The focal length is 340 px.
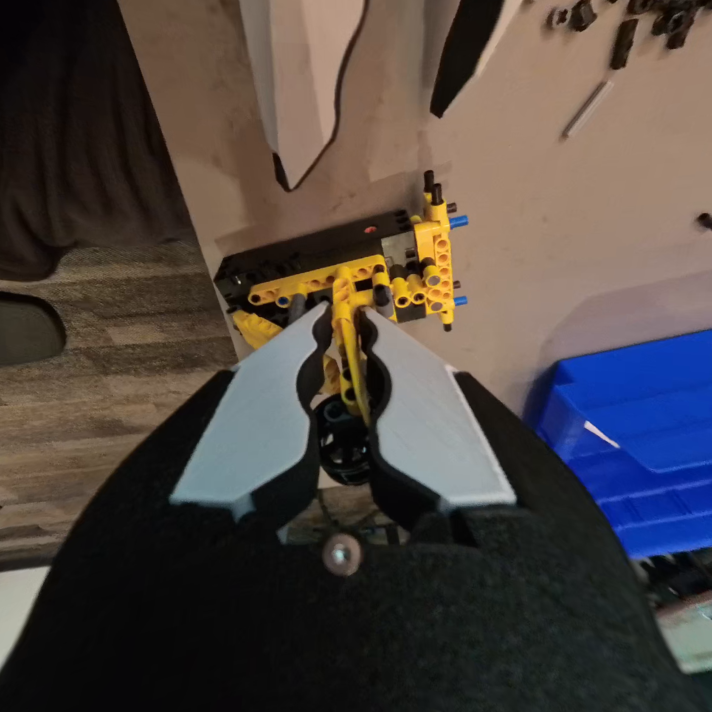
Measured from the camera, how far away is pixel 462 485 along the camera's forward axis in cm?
6.8

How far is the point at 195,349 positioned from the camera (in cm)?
118.2

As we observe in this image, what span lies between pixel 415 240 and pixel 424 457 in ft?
0.397

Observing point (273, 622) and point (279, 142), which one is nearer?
point (273, 622)

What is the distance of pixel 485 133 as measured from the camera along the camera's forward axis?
0.527 ft

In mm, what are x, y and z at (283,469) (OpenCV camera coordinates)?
(-15, 22, 69)

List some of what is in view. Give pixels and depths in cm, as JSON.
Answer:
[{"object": "yellow beam", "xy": [350, 346], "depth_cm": 12.0}, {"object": "blue bin", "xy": [657, 430], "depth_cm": 22.3}, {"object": "black wheel", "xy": [341, 443], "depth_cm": 12.1}]

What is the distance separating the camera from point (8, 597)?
213.3cm

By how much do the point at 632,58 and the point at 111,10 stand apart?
0.265 metres

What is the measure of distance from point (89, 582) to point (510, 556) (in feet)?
0.217

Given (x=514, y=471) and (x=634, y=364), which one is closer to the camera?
(x=514, y=471)

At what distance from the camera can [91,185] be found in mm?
250

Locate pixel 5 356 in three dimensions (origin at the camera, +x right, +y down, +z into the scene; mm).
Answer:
(-333, -1, 319)

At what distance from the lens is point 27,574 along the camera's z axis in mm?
2255

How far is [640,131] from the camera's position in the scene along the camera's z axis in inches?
6.63

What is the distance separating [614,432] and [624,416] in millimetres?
17

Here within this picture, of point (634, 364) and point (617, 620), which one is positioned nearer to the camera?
point (617, 620)

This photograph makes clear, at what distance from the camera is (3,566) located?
7.593ft
